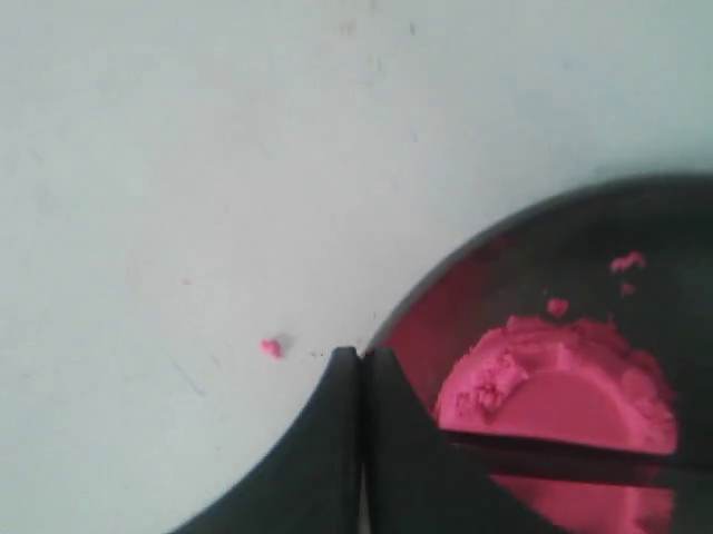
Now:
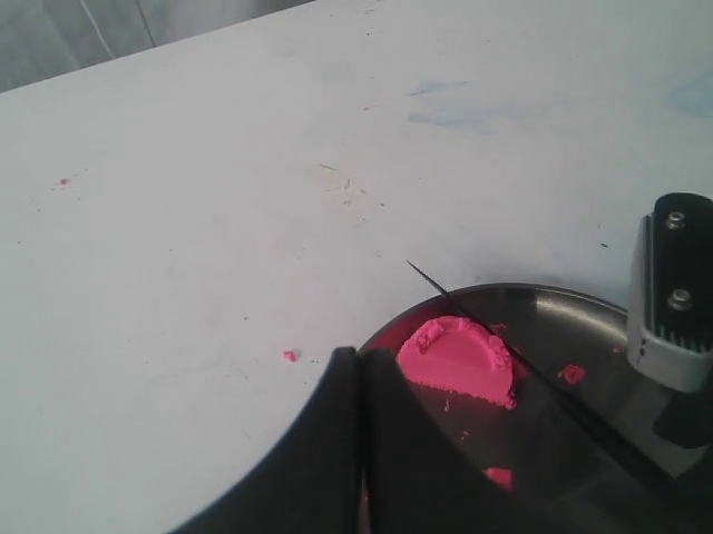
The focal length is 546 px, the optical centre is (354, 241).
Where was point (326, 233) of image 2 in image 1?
[313, 106]
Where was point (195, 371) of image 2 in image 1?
[107, 383]
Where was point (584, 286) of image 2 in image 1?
out of view
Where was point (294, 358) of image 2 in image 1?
[280, 352]
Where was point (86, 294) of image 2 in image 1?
out of view
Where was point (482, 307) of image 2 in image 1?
[611, 230]
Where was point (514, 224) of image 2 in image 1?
[652, 59]
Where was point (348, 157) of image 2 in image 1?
out of view
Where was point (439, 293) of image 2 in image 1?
[525, 205]
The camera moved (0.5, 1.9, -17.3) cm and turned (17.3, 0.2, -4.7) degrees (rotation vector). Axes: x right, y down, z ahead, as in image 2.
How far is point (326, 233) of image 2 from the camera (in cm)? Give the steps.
In image 1: (313, 106)
Lens distortion: small
Corrected for the turn = (313, 106) rotated by (-17.3, -0.2, 4.7) degrees = (316, 270)
Shift in y = 270 - 233 = 37 px
Pixels from centre = 270 - 241 = 29 px
Depth = (focal length * move down - pixels from centre * move ahead) / shift = (546 * 1.9 - 29 * (-17.3)) / 37 = (1037.4 - (-501.7)) / 37 = 1539.1 / 37 = 41.6 cm
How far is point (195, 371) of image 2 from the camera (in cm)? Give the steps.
In image 1: (107, 383)
Lens distortion: small
Corrected for the turn = (107, 383) rotated by (-17.3, -0.2, 4.7) degrees = (52, 555)
Shift in y = 555 - 371 = 184 px
Pixels from centre = 555 - 241 = 314 px
Depth = (focal length * move down - pixels from centre * move ahead) / shift = (546 * 1.9 - 314 * (-17.3)) / 184 = (1037.4 - (-5432.2)) / 184 = 6469.6 / 184 = 35.2 cm
